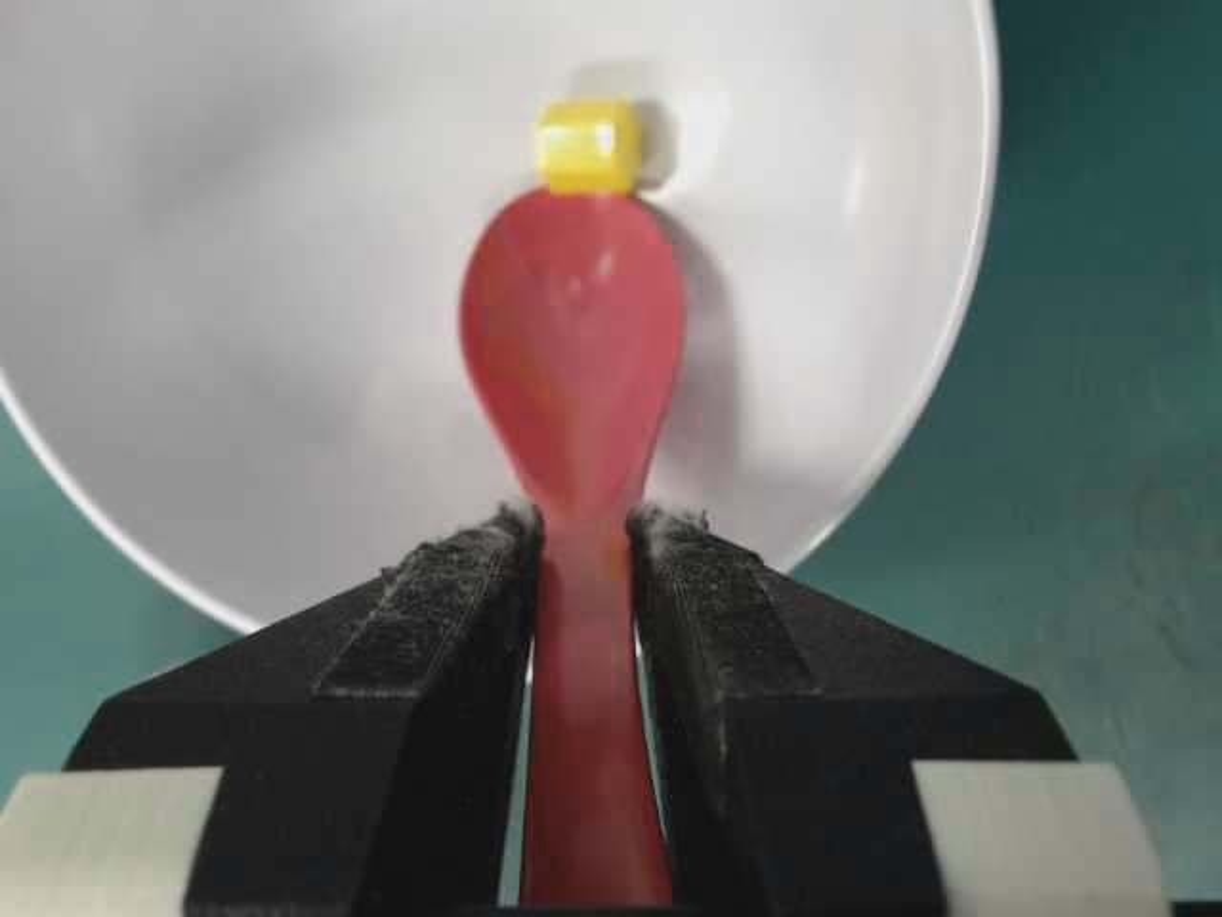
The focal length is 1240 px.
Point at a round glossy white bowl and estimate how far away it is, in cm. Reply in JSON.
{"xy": [230, 287], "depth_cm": 21.6}
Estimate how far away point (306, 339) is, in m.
0.22
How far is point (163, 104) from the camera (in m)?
0.20
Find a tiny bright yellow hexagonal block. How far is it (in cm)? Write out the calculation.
Position in the image: (589, 144)
Edges: (589, 100), (589, 195)
Size in pixels = 195 - 100 = 95 px
Real size ≈ 1.6 cm
Distance from the camera = focal length × real size / size in pixels = 1240 × 1.6 / 95 = 20.9 cm
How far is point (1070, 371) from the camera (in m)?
0.22
